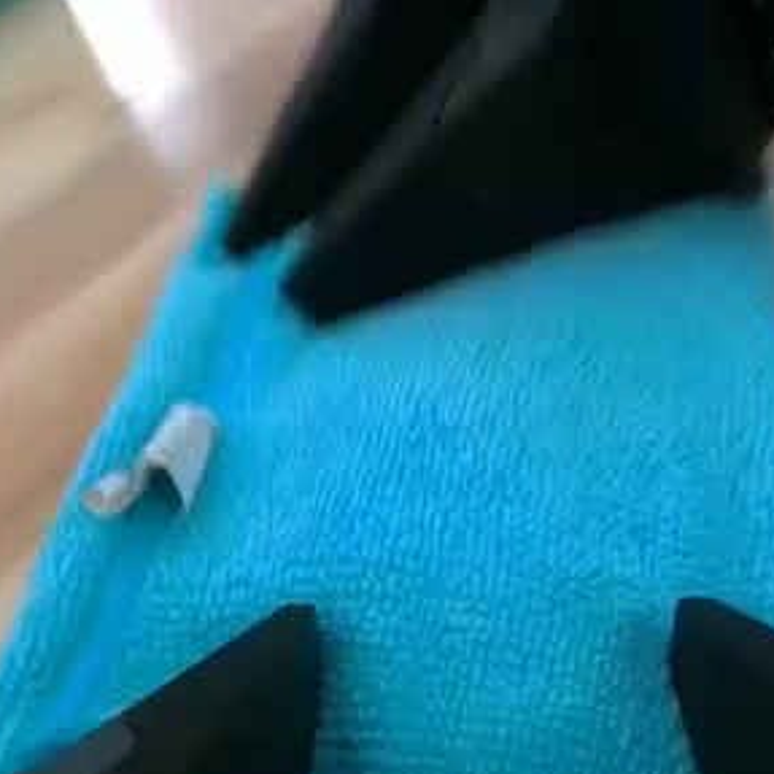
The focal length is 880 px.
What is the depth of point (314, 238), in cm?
14.4
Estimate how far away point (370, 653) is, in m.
0.11
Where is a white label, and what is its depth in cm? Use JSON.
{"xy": [146, 465], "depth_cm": 12.7}
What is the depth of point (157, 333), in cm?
15.1
